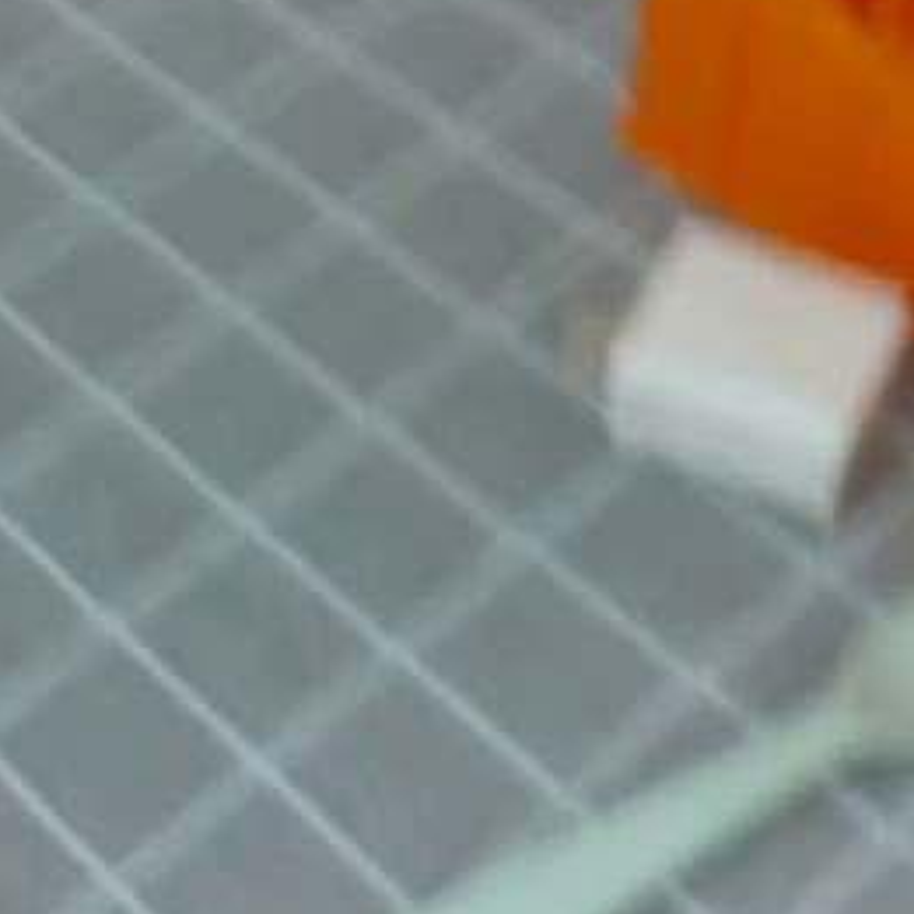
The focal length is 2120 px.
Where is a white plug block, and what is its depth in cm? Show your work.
Pixel: (754, 351)
Opposite edges: (630, 312), (877, 411)
Apparent size = sqrt((877 - 630)**2 + (411 - 312)**2) = 266 px
Physical size ~ 5.7 cm
Distance from the camera = focal length * physical size / apparent size = 2120 * 5.7 / 266 = 45.4 cm
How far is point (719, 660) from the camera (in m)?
0.448
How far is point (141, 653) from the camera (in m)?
0.459
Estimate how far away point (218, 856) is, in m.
0.430
